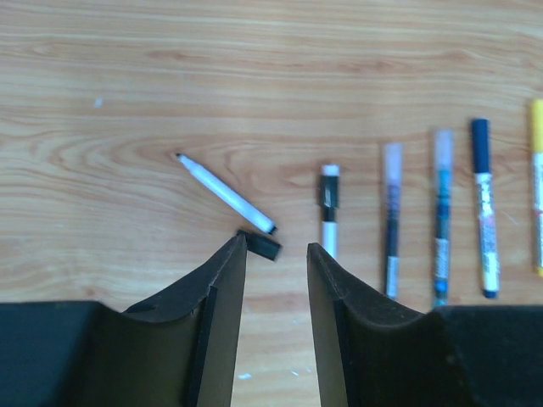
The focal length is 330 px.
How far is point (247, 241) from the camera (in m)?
0.230
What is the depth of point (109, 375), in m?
0.040
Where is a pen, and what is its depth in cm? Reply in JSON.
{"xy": [479, 125], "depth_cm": 24.9}
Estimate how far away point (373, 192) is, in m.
0.250
